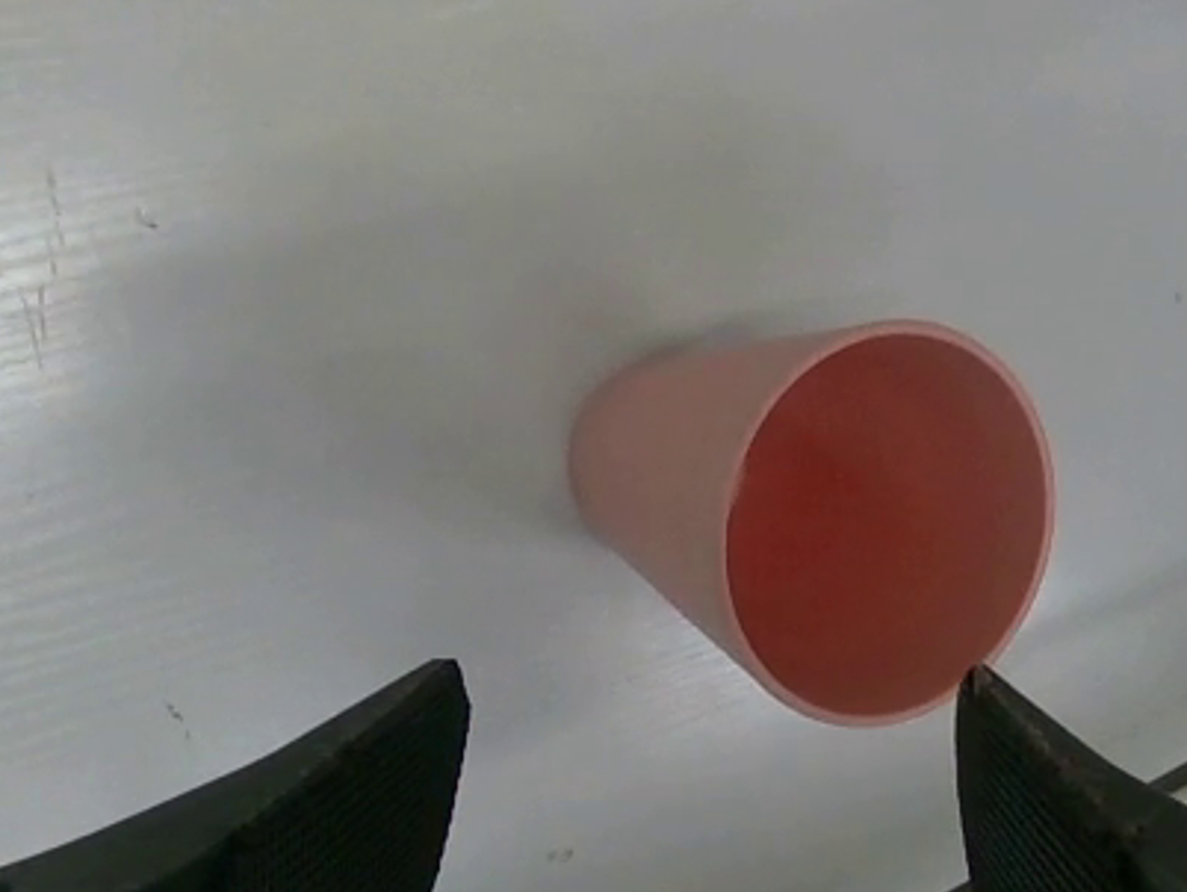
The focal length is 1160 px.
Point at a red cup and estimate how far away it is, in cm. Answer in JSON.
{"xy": [831, 497], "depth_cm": 32.7}
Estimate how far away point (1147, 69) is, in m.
0.418
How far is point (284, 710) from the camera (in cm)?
31.7
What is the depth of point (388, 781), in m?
0.118
